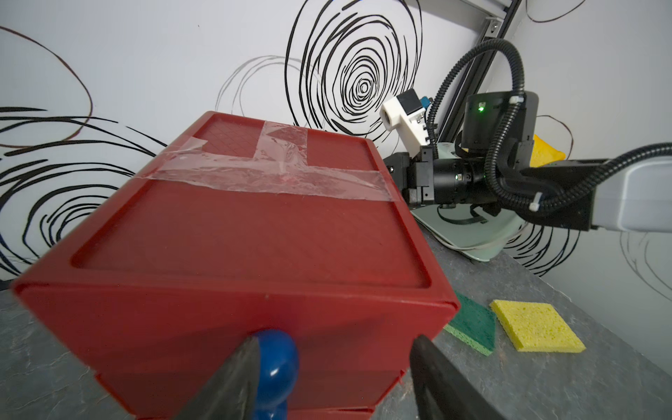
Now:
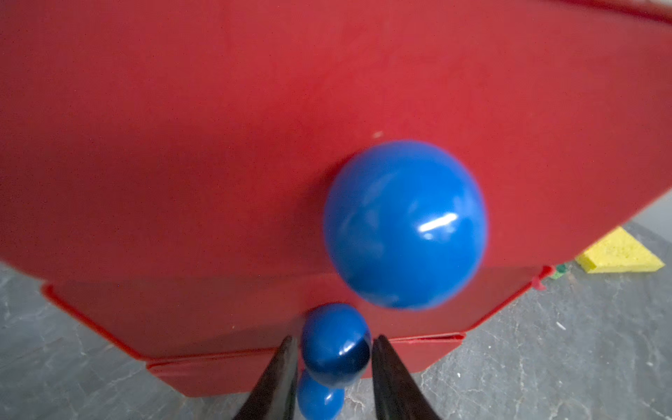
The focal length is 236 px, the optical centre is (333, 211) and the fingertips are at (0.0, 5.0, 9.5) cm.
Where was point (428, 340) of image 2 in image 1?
[344, 411]
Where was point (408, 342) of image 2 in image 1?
[328, 412]
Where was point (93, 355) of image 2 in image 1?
[90, 404]
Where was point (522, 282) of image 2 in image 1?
[393, 377]
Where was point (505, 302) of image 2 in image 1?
[390, 387]
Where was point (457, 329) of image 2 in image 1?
[366, 404]
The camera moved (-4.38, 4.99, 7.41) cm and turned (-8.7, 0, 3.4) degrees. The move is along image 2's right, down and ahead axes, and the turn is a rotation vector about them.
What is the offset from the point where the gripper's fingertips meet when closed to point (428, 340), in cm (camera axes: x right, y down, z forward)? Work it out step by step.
Match in image 1: (344, 411)
Lens distortion: small
With the camera's turn undone = (344, 411) rotated by (8.7, 0, -3.4) degrees = (352, 355)
Parallax in x = 352 − 428 = -76 px
Pixels from centre = 352 − 333 = 19 px
Depth = (focal length × move right − pixels from centre × move ahead) ÷ parallax = (236 × (-4.38) − 19 × 7.41) ÷ (-76) = (-1033.68 − 140.79) ÷ (-76) = -1174.47 ÷ (-76) = 15.5 cm
Right of the camera ≈ 6.2 cm
Down from the camera ≈ 8.0 cm
Offset = (right, down, depth) − fingertips = (6.2, 8.0, 15.5) − (0.0, 5.0, 9.5) = (6.2, 3.0, 6.0) cm
If I closed now, would that point be between the fingertips? no
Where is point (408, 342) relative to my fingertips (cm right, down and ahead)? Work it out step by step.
Match in image 1: (328, 412)
Lens distortion: small
With the camera's turn undone = (328, 412) rotated by (8.7, 0, -3.4) degrees = (338, 357)
Parallax in x = 338 − 408 = -70 px
Pixels from centre = 338 − 333 = 5 px
Depth = (focal length × move right − pixels from centre × move ahead) ÷ parallax = (236 × (-4.38) − 5 × 7.41) ÷ (-70) = (-1033.68 − 37.05) ÷ (-70) = -1070.73 ÷ (-70) = 15.3 cm
Right of the camera ≈ 4.9 cm
Down from the camera ≈ 8.0 cm
Offset = (right, down, depth) − fingertips = (4.9, 8.0, 15.3) − (0.0, 5.0, 9.5) = (4.9, 3.0, 5.8) cm
If I closed now, would that point be between the fingertips? no
